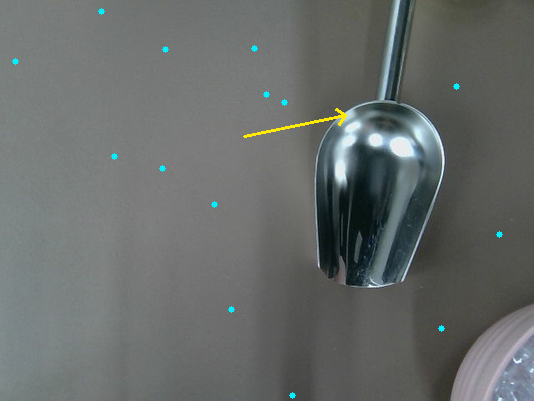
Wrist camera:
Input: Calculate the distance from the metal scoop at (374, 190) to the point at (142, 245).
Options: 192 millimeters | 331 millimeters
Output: 192 millimeters
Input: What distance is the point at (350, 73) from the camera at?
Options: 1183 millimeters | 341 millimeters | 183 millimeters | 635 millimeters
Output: 341 millimeters
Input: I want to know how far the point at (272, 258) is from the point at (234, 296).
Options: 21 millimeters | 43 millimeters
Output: 43 millimeters
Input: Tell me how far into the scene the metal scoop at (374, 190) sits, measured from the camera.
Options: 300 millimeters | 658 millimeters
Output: 300 millimeters
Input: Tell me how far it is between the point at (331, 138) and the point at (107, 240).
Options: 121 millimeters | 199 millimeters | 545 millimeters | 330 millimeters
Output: 199 millimeters
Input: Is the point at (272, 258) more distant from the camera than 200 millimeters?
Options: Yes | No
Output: Yes
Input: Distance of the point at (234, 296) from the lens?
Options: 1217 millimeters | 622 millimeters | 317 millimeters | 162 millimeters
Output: 317 millimeters
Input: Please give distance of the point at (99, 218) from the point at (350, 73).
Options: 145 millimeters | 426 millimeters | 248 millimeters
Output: 248 millimeters
